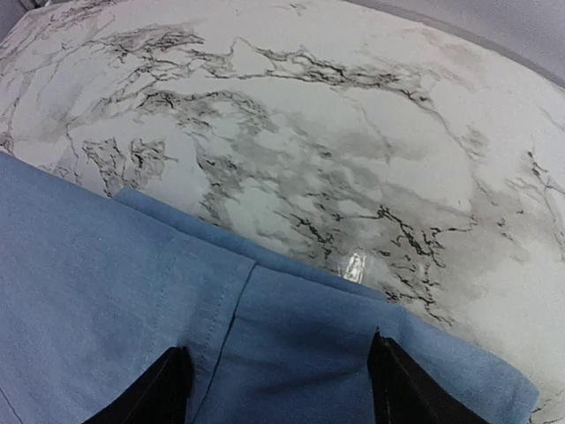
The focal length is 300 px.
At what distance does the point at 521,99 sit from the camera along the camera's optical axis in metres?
0.128

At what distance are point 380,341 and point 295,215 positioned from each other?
0.061 meters

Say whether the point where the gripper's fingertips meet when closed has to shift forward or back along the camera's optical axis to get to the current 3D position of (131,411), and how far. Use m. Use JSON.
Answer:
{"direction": "back", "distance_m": 0.038}

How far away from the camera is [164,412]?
0.237 ft

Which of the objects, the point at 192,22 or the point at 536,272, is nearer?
the point at 536,272

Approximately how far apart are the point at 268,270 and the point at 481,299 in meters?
0.089

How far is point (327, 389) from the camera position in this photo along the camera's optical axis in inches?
3.61

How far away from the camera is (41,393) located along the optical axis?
0.099m

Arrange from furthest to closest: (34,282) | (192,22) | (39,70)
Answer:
(39,70), (192,22), (34,282)

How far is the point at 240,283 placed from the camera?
4.21 inches

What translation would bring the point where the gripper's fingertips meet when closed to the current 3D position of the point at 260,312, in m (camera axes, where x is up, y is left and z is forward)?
(0.016, 0.006, 0.009)

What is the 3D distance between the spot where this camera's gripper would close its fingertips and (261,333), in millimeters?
12

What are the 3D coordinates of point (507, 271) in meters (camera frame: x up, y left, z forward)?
(-0.027, -0.100, 0.104)

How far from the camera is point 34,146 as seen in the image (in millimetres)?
175

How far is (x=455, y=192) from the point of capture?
0.119 metres

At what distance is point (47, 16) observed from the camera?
0.265 metres

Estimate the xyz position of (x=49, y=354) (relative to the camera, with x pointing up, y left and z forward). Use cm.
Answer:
(-6.8, 10.6, 10.4)

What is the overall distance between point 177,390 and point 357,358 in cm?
6.1

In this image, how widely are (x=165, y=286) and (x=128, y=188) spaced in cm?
6.0

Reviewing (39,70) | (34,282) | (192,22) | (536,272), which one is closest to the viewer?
(536,272)

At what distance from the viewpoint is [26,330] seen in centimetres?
11.2

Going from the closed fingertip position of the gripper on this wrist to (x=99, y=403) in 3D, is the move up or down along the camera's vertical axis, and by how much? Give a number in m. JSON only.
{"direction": "down", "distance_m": 0.030}

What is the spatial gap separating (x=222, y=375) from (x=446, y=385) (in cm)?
8.1

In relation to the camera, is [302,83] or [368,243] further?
[302,83]

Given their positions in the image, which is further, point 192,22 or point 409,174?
point 192,22

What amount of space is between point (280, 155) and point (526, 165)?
0.414 ft

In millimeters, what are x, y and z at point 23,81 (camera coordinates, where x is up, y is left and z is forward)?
(130, 256, 216)
